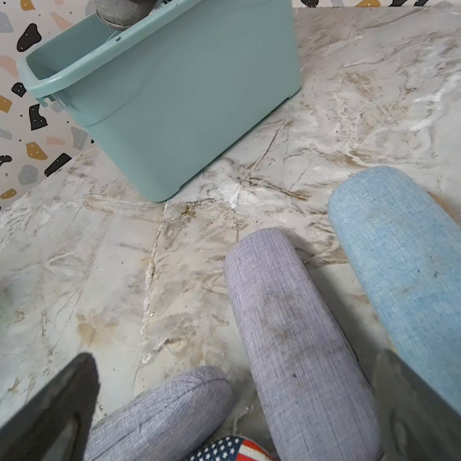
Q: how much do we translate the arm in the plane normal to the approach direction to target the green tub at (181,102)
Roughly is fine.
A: I'd say 6 cm to the left and 1 cm up.
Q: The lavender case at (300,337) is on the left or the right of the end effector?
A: From what I can see, right.
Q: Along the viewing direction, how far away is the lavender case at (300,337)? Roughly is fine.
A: Roughly 19 cm.
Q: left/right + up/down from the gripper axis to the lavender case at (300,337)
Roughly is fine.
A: Aligning the claw with the lavender case at (300,337) in the gripper's frame takes 4 cm to the right and 7 cm down.
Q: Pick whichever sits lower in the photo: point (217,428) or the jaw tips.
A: Point (217,428) is lower in the photo.
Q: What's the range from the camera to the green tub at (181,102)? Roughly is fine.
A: Roughly 34 cm from the viewpoint.
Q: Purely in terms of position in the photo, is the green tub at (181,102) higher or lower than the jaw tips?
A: In the photo, the green tub at (181,102) appears higher than the jaw tips.
